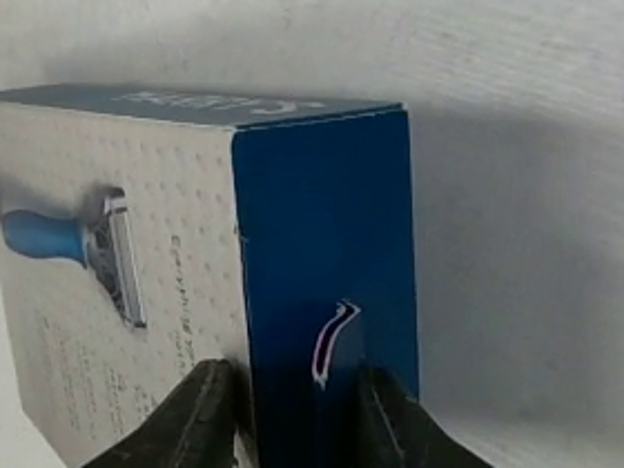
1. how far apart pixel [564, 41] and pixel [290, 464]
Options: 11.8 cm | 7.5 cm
11.8 cm
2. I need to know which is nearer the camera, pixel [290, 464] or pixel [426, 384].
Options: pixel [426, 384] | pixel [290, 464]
pixel [290, 464]
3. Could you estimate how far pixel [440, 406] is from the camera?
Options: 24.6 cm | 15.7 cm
24.6 cm
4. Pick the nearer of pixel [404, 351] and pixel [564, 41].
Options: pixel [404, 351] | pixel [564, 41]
pixel [404, 351]
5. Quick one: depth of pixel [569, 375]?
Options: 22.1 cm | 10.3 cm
22.1 cm
